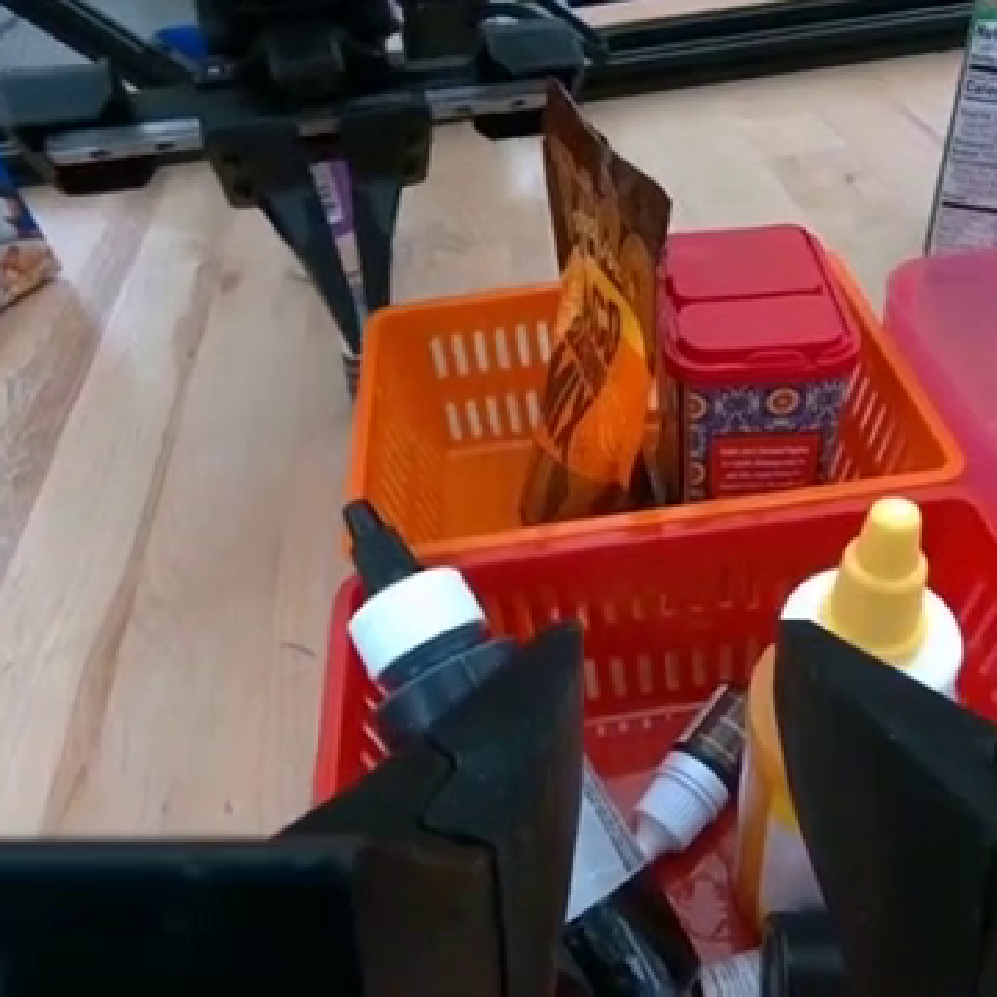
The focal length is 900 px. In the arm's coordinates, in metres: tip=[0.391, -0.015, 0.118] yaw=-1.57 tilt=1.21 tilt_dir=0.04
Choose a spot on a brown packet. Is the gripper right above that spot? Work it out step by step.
Brown packet: at (594, 474)
Spot straight below the gripper: (693, 952)
Error right in the image: about -0.017 m
Error up in the image: about 0.116 m
Image right, in the arm's axes = (cos(yaw), sin(yaw)) = (cos(-1.57), sin(-1.57)) = (0.001, -1.000)
Image up, in the arm's axes = (-sin(yaw), cos(yaw)) = (1.000, 0.001)
Move = error right * image right + error up * image up = -0.017 * (0.001, -1.000) + 0.116 * (1.000, 0.001) = (0.116, 0.017) m
Target = tip + move = (0.391, -0.015) + (0.116, 0.017) = (0.507, 0.002) m
Distance to move = sqrt(0.116^2 + 0.017^2) = 0.117 m
Lined up (within 0.02 m)? 0.117 >= 0.02, so no
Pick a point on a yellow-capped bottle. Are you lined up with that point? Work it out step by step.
Yellow-capped bottle: at (870, 599)
Spot straight below the gripper: (693, 952)
Error right in the image: about 0.026 m
Error up in the image: about 0.013 m
Image right, in the arm's axes = (cos(yaw), sin(yaw)) = (cos(-1.57), sin(-1.57)) = (0.001, -1.000)
Image up, in the arm's axes = (-sin(yaw), cos(yaw)) = (1.000, 0.001)
Move = error right * image right + error up * image up = 0.026 * (0.001, -1.000) + 0.013 * (1.000, 0.001) = (0.013, -0.026) m
Target = tip + move = (0.391, -0.015) + (0.013, -0.026) = (0.404, -0.041) m
Distance to move = sqrt(0.013^2 + (-0.026)^2) = 0.029 m
Lined up (within 0.02 m)? 0.029 >= 0.02, so no
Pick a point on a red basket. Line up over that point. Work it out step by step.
Red basket: at (674, 591)
Spot straight below the gripper: (693, 952)
Error right in the image: about 0.001 m
Error up in the image: about 0.076 m
Image right, in the arm's axes = (cos(yaw), sin(yaw)) = (cos(-1.57), sin(-1.57)) = (0.001, -1.000)
Image up, in the arm's axes = (-sin(yaw), cos(yaw)) = (1.000, 0.001)
Move = error right * image right + error up * image up = 0.001 * (0.001, -1.000) + 0.076 * (1.000, 0.001) = (0.076, -0.001) m
Target = tip + move = (0.391, -0.015) + (0.076, -0.001) = (0.467, -0.016) m
Distance to move = sqrt(0.076^2 + (-0.001)^2) = 0.076 m
Lined up to begin with (within 0.02 m)? 0.076 >= 0.02, so no
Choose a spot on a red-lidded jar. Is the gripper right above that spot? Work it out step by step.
Red-lidded jar: at (760, 333)
Spot straight below the gripper: (693, 952)
Error right in the image: about 0.026 m
Error up in the image: about 0.118 m
Image right, in the arm's axes = (cos(yaw), sin(yaw)) = (cos(-1.57), sin(-1.57)) = (0.001, -1.000)
Image up, in the arm's axes = (-sin(yaw), cos(yaw)) = (1.000, 0.001)
Move = error right * image right + error up * image up = 0.026 * (0.001, -1.000) + 0.118 * (1.000, 0.001) = (0.118, -0.026) m
Target = tip + move = (0.391, -0.015) + (0.118, -0.026) = (0.509, -0.041) m
Distance to move = sqrt(0.118^2 + (-0.026)^2) = 0.121 m
Lined up (within 0.02 m)? 0.121 >= 0.02, so no
